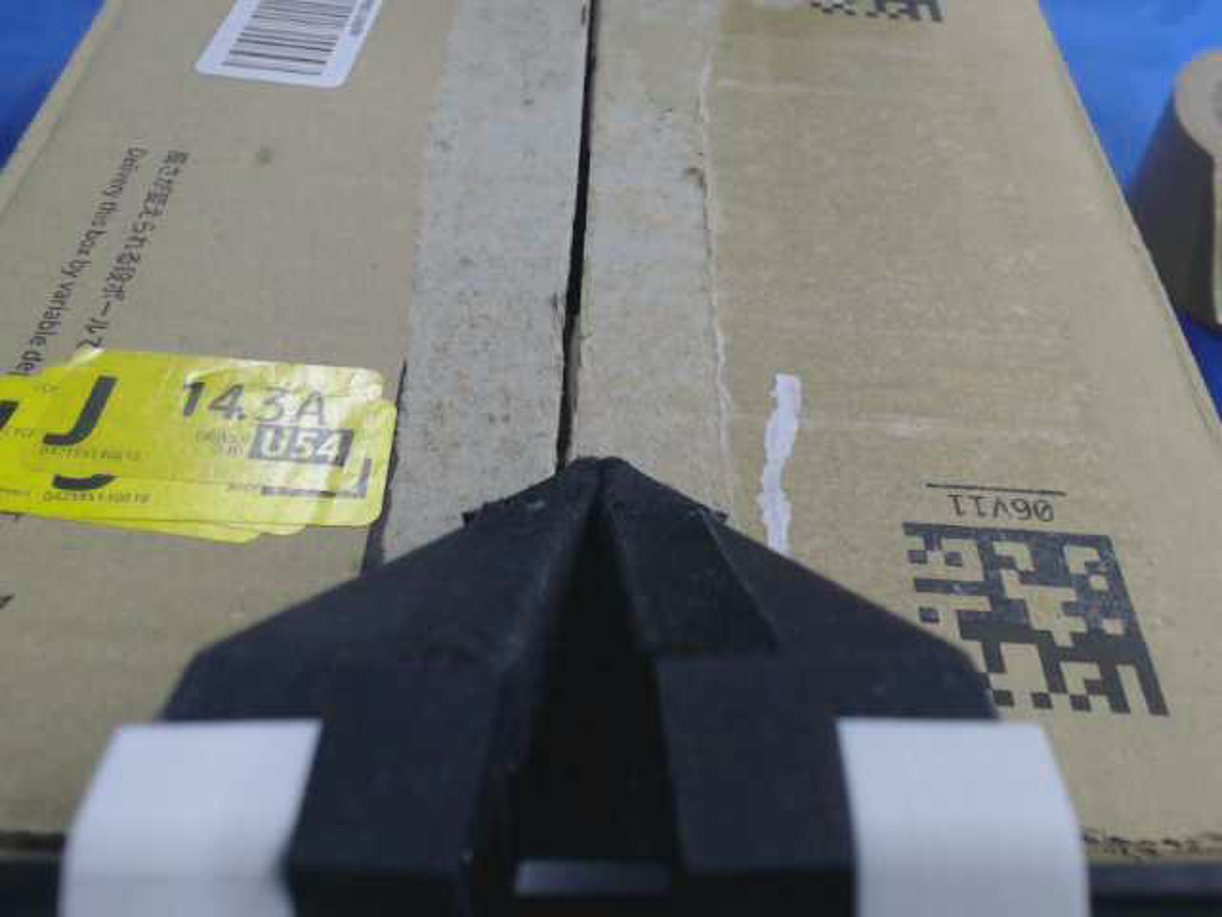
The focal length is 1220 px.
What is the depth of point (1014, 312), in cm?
18.1
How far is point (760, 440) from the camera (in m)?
0.169
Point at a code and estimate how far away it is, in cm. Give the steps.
Pixel: (1037, 602)
Opposite edges: (918, 613), (1138, 624)
Size in pixels = √((1138 - 918)² + (624 - 613)²) = 220 px
Physical size ≈ 2.9 cm
Depth = focal length · physical size / size in pixels = 1220 · 2.9 / 220 = 16.1 cm
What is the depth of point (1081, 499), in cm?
16.7
